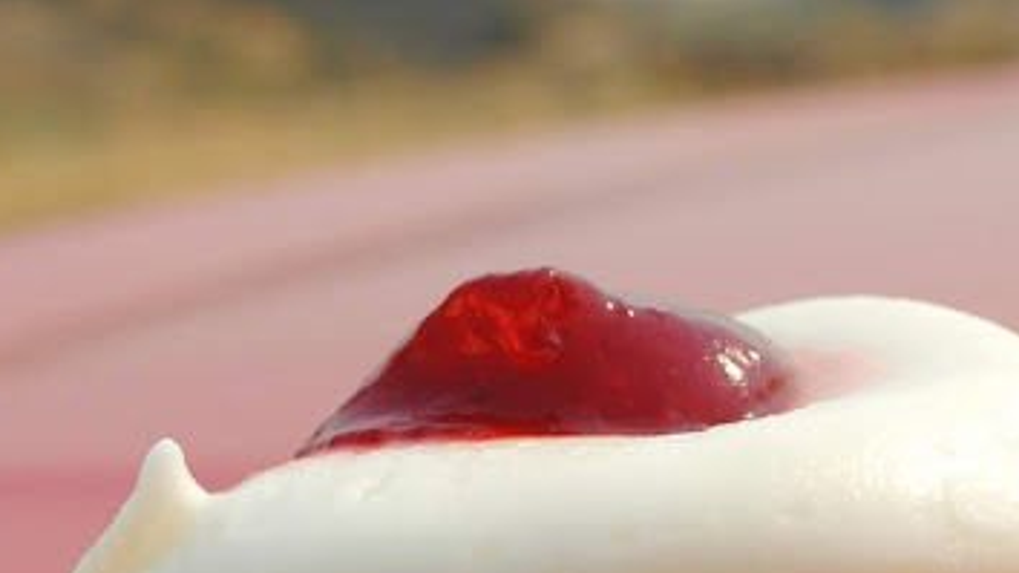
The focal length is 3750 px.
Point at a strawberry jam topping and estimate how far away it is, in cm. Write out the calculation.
Pixel: (559, 367)
Edges: (306, 441), (784, 355)
Size in the image = √((784 − 306)² + (441 − 355)²) = 486 px
True size ≈ 3.1 cm
Distance = focal length × true size ÷ size in the image = 3750 × 3.1 ÷ 486 = 23.9 cm
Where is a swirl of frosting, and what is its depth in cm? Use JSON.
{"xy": [620, 531], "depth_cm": 22.3}
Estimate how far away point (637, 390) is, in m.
0.236
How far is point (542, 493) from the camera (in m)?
0.225
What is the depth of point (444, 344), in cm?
24.1
